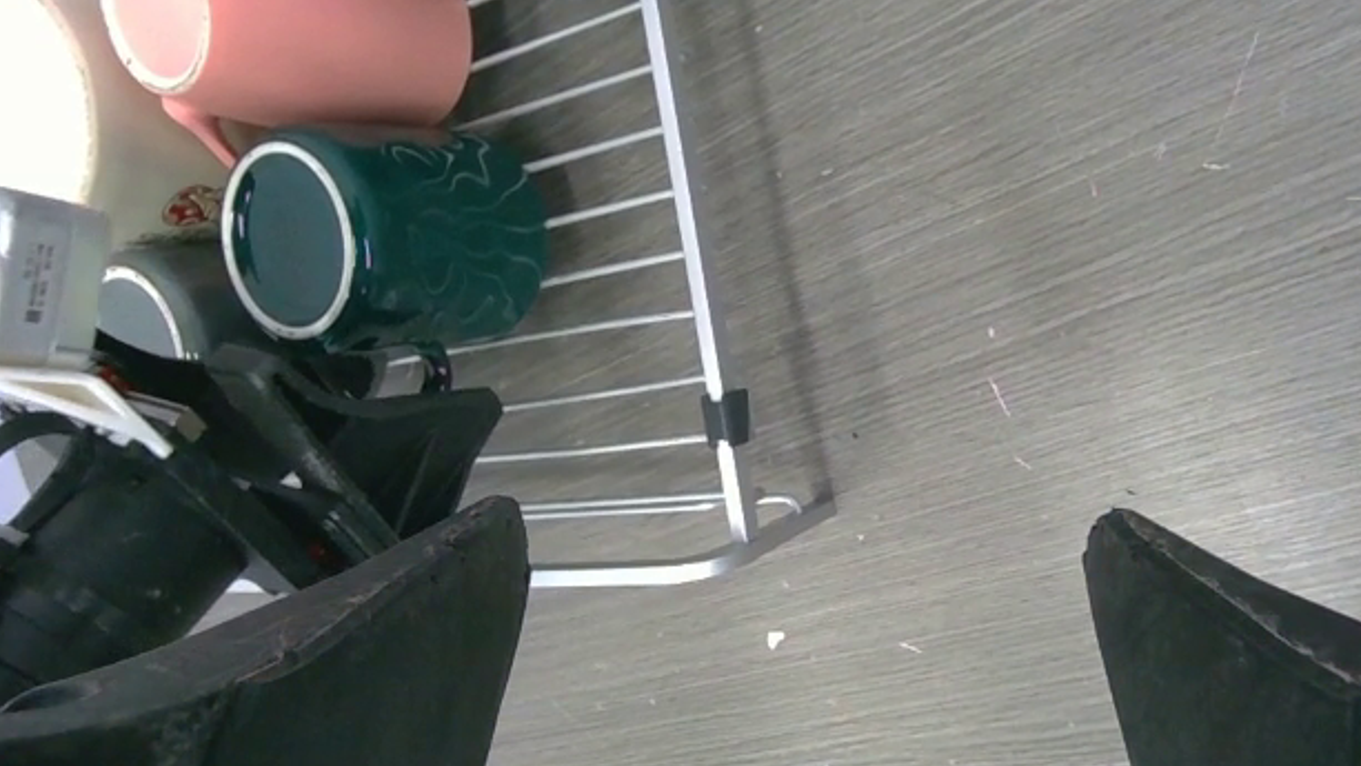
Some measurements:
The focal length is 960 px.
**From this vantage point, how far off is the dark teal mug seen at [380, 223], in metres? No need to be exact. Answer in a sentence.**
The range from the camera to the dark teal mug seen at [380, 223] is 0.34 metres.

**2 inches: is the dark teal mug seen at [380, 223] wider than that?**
Yes

